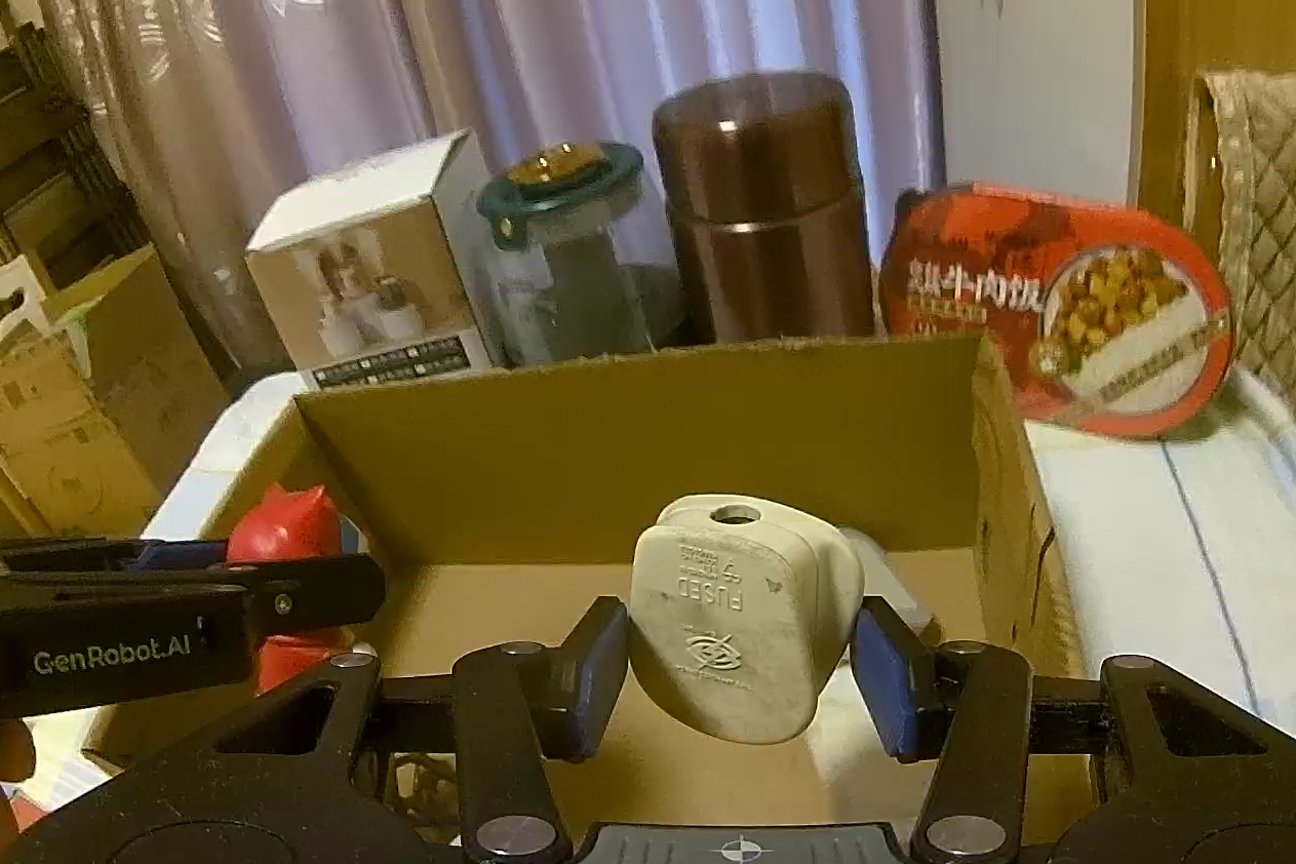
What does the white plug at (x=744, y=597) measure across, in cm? 3.9 cm
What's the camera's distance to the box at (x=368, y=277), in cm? 39.9 cm
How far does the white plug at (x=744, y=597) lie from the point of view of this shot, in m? 0.125 m
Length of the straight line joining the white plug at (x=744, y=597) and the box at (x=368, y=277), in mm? 367 mm
